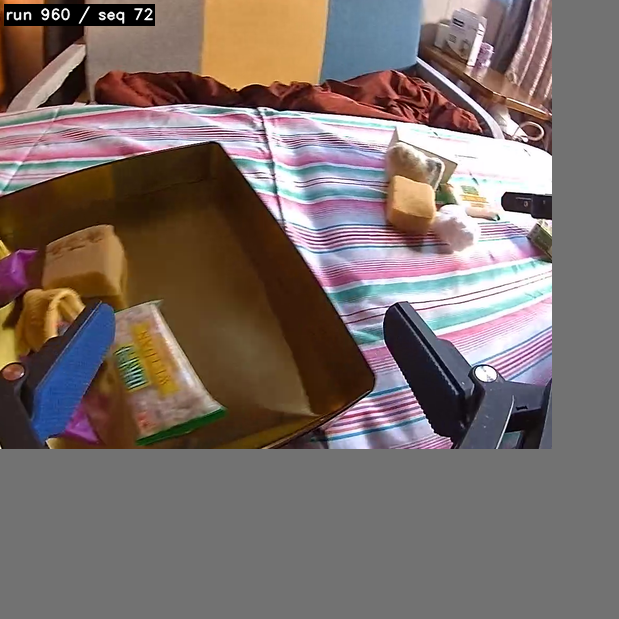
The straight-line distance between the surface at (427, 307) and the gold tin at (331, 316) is 13 centimeters.
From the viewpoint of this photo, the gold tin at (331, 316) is 21 centimeters away.
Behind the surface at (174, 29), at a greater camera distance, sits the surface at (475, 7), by 32 centimeters.
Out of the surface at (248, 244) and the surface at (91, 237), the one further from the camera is the surface at (248, 244).
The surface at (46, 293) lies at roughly 17 centimeters from the camera.
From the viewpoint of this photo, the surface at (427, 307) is 28 centimeters away.
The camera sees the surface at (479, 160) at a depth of 53 centimeters.
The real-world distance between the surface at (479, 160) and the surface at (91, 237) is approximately 63 centimeters.
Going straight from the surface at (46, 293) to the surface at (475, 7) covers 188 centimeters.
